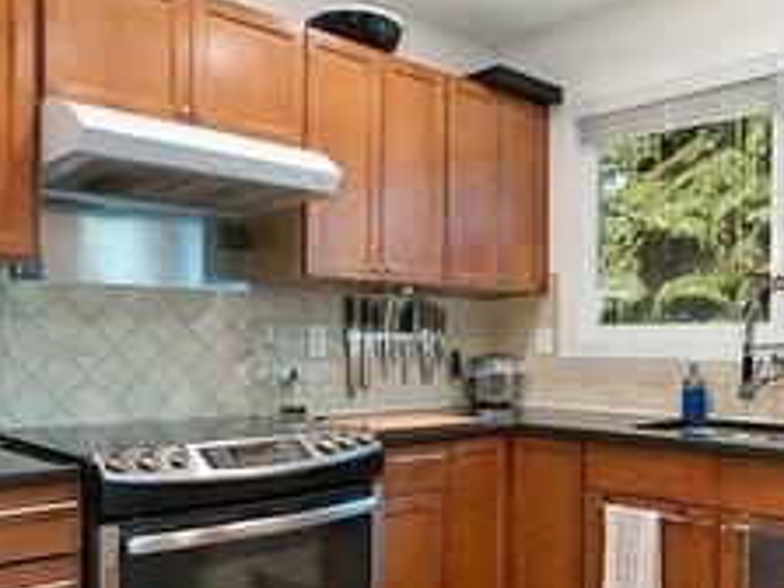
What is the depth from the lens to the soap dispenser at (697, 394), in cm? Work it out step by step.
Opposite edges: (695, 365), (695, 425)
Actual size across the view ≈ 20.6 cm
Size in the image = 425 − 365 = 60 px
Focal length ≈ 830 px
Distance from the camera = focal length × actual size ÷ size in the image = 830 × 20.6 ÷ 60 = 285.0 cm
